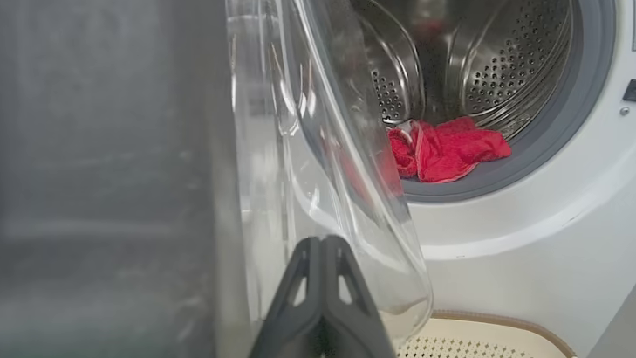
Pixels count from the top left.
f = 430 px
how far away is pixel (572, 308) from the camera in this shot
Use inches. 22.1 inches
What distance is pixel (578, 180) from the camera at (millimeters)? 489 millimeters
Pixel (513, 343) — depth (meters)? 0.592 meters
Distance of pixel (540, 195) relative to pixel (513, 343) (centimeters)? 23.5 centimeters
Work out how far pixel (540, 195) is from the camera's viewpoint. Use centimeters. 50.8 centimeters
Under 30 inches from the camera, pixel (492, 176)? yes
